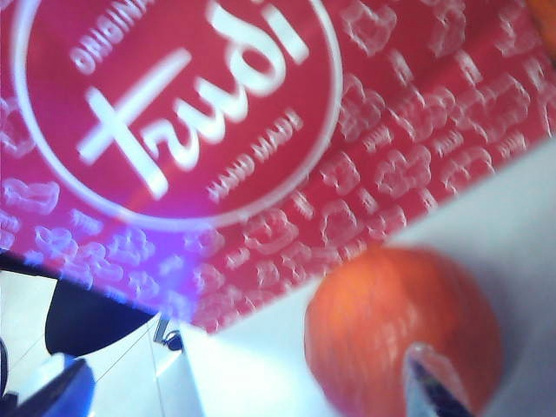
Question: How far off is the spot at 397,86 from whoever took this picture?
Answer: Close to 15.8 centimetres.

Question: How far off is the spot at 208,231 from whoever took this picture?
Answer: Close to 19.8 centimetres.

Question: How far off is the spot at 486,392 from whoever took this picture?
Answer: Close to 15.3 centimetres.

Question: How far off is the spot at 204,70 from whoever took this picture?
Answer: Close to 13.7 centimetres.

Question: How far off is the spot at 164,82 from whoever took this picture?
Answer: Close to 13.8 centimetres.

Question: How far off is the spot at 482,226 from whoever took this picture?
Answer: Close to 20.0 centimetres.

